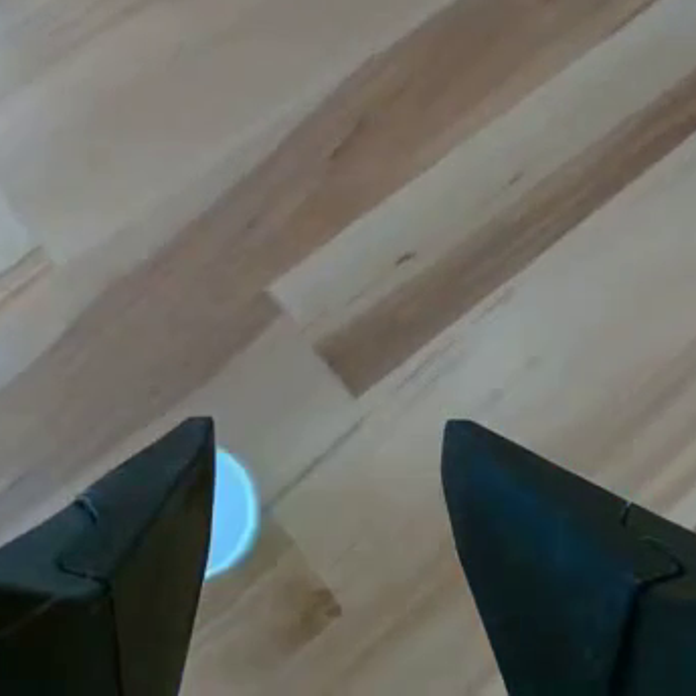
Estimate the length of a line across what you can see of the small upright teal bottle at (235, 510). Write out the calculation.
Real size ≈ 2.9 cm
Opposite edges: (230, 567), (240, 461)
Size in pixels = √((240 − 230)² + (567 − 461)²) = 106 px
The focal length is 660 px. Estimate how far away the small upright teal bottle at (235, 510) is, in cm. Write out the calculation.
Depth = focal length × real size ÷ size in pixels = 660 × 2.9 ÷ 106 = 18.1 cm
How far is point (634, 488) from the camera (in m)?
0.186
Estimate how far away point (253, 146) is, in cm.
21.1
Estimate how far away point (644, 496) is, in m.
0.186
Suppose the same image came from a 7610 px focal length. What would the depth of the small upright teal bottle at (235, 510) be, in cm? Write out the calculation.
Depth = focal length × real size ÷ size in pixels = 7610 × 2.9 ÷ 106 = 208.2 cm
